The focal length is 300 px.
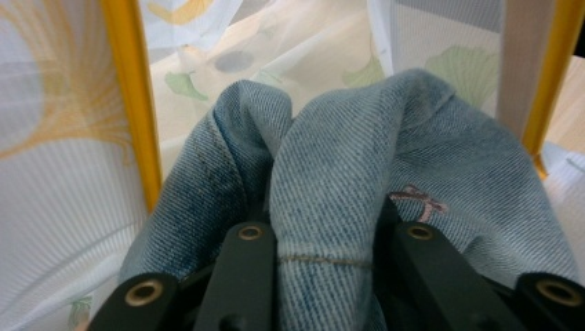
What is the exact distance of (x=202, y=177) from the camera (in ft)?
0.285

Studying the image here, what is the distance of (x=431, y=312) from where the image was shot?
0.052 metres

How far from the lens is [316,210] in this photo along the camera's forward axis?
6.4 cm

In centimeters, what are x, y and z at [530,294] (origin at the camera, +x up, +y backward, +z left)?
(-2.3, -5.4, -4.3)

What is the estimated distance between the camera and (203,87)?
0.343 metres

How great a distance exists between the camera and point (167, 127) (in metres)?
0.308

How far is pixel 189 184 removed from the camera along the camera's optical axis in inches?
3.38

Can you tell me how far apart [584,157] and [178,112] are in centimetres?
36.4

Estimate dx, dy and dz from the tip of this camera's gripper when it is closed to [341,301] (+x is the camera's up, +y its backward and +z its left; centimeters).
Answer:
(-1.8, 5.7, 0.0)

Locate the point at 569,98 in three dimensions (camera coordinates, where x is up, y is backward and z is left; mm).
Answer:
(65, -285, -265)

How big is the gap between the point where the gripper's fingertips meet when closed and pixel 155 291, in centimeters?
6.9

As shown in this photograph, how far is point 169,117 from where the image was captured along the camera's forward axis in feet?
1.039

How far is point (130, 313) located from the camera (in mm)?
52

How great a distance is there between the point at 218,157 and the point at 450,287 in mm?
67

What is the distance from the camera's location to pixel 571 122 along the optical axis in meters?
0.266

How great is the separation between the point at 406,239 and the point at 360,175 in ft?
0.057

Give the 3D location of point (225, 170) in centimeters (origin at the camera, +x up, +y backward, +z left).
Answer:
(-0.1, -9.0, 2.0)
